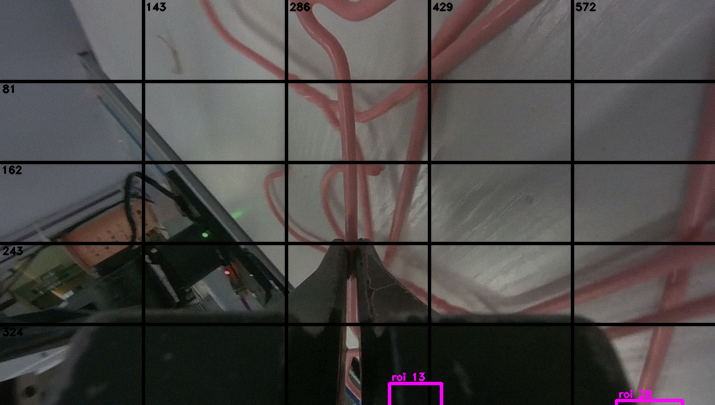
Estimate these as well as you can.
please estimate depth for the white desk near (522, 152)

About 11 cm.

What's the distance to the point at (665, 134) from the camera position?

About 8 cm.

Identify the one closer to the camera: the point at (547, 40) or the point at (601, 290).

The point at (547, 40).

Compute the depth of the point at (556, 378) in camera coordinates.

About 3 cm.

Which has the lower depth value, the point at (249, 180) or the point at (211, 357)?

The point at (211, 357).

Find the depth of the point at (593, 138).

About 9 cm.

